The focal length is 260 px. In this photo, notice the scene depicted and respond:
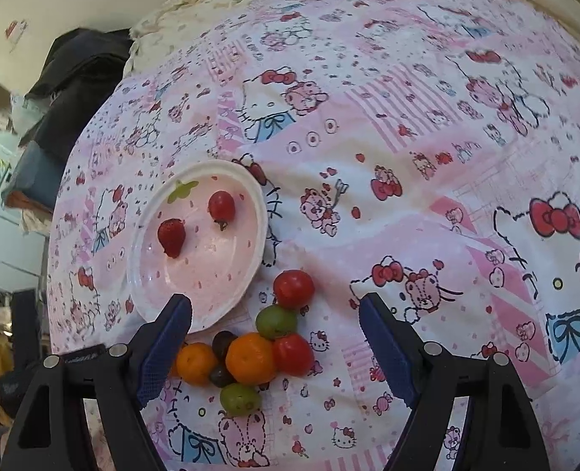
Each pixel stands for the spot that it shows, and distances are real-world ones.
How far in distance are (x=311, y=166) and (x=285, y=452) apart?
24.8 centimetres

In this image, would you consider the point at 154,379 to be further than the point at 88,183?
No

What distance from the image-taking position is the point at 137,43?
823 millimetres

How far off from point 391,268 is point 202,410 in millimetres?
207

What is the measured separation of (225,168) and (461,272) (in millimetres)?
252

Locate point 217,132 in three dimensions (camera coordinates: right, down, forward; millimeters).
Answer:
(-95, -136, 317)

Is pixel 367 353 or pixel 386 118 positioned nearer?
pixel 367 353

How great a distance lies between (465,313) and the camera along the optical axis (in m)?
0.138

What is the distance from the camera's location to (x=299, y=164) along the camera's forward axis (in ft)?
0.801

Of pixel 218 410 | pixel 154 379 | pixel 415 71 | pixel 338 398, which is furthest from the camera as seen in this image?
pixel 415 71

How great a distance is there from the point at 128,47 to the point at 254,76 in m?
1.148

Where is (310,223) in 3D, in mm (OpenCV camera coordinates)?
(19, -11, 235)

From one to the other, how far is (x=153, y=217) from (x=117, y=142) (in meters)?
0.288

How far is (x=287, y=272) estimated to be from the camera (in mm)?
205

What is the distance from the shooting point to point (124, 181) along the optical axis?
1.237 feet

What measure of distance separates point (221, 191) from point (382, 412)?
0.254m

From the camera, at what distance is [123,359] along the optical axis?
6.4cm

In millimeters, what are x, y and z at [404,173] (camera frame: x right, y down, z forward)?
(96, -51, 199)

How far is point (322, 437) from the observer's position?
5.79 inches

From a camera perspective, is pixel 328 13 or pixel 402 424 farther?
pixel 328 13

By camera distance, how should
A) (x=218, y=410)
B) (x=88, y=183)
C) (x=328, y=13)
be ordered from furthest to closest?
(x=88, y=183) → (x=328, y=13) → (x=218, y=410)

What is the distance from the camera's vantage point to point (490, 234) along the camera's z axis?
156 millimetres

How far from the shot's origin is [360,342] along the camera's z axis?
0.578 ft
